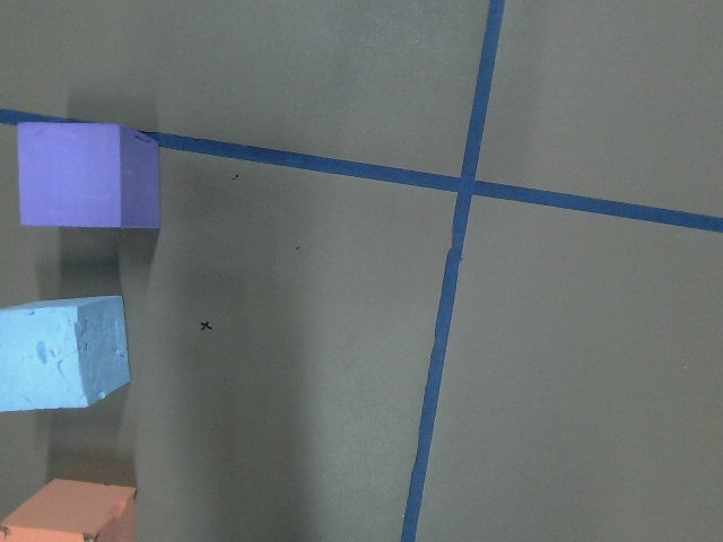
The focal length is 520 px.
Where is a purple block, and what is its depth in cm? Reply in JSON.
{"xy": [85, 175], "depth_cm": 30.4}
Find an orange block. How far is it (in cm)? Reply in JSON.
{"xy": [69, 510], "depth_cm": 33.1}
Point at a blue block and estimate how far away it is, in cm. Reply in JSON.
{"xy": [62, 352], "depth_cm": 30.2}
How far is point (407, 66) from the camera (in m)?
0.360
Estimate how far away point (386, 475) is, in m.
0.378
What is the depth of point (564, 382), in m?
0.376
